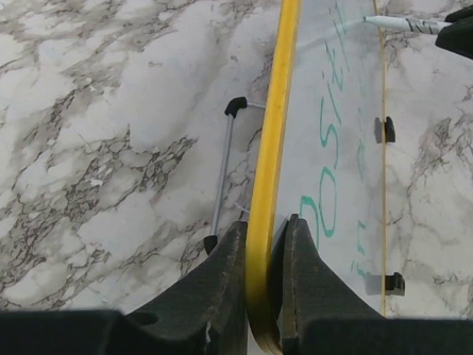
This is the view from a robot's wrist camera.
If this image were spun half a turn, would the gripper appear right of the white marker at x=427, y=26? yes
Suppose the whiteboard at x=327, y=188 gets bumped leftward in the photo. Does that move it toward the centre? yes
